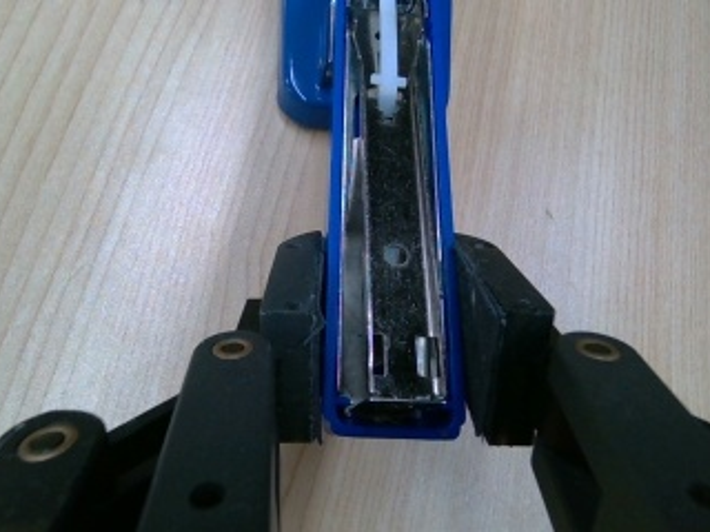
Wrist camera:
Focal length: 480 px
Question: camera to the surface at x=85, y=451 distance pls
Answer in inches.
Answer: 2.2 inches

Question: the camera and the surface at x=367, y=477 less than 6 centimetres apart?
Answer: no

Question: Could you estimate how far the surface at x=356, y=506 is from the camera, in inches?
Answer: 4.5 inches

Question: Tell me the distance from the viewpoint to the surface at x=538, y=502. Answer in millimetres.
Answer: 123 millimetres

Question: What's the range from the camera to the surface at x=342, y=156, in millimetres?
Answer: 93 millimetres

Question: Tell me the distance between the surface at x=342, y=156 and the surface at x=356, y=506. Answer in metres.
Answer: 0.082 metres

